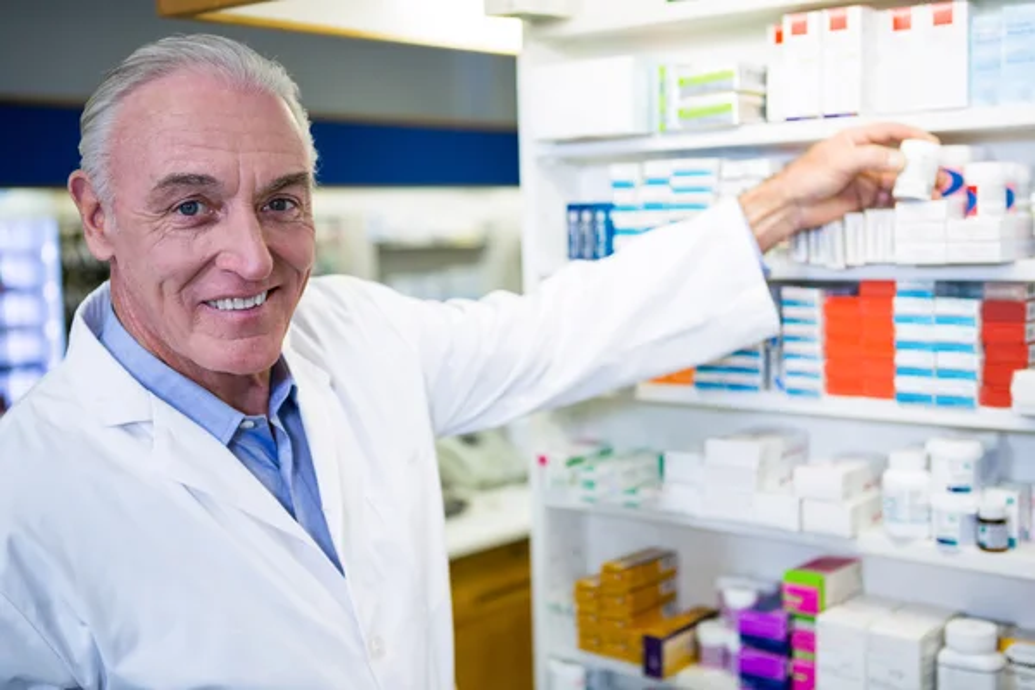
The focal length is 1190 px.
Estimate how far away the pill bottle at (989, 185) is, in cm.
217.6
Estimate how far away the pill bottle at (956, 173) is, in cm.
223.2
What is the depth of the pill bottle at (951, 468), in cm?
227.1
